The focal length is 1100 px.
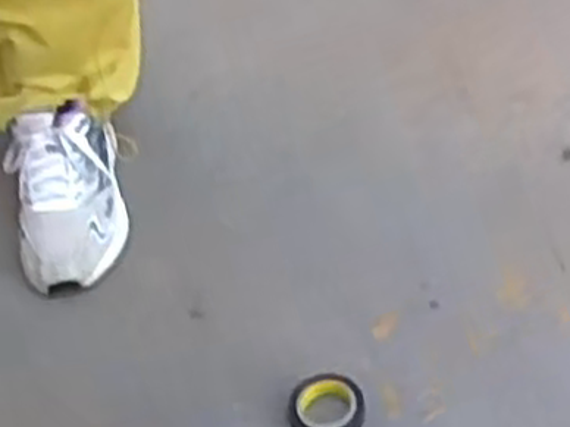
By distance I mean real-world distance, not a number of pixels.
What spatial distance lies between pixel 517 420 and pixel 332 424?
0.168 m

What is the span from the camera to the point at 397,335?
104.6 cm

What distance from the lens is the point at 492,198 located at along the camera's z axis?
1.112m

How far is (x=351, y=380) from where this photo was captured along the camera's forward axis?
100.9 centimetres

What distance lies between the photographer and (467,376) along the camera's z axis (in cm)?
100.4

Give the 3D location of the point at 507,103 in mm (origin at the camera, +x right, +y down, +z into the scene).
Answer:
(265, -131, 1292)

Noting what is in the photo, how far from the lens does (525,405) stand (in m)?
0.980

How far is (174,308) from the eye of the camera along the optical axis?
3.583 feet

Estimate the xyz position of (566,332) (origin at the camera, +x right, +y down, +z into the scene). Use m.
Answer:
(0.271, 0.115, 1.032)

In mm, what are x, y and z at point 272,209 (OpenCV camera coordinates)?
(-11, -4, 1149)

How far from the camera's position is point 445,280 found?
106.5 centimetres

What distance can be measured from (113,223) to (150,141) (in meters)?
0.109

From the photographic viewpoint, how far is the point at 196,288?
1.111 metres

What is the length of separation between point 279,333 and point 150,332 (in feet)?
0.406

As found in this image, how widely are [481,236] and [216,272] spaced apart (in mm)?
268

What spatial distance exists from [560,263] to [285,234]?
0.281 meters

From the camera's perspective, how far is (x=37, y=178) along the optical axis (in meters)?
1.109

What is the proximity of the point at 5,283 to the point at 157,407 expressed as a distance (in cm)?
20.1
